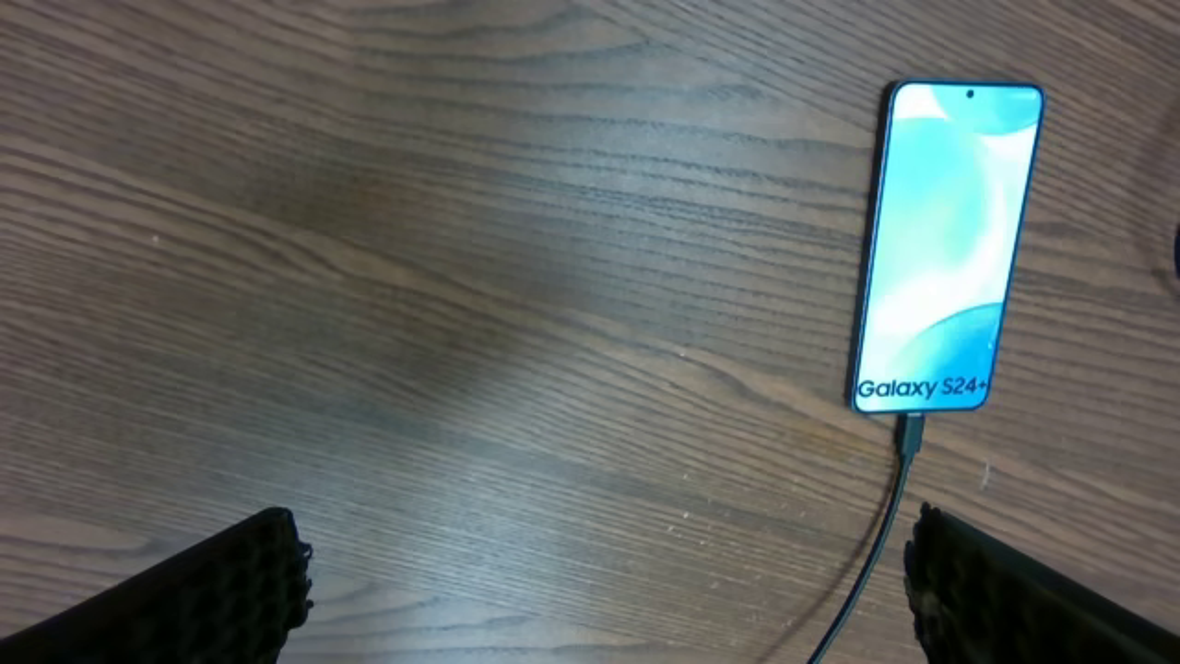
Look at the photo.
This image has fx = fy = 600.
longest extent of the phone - 15.7 centimetres
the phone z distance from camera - 26.9 centimetres
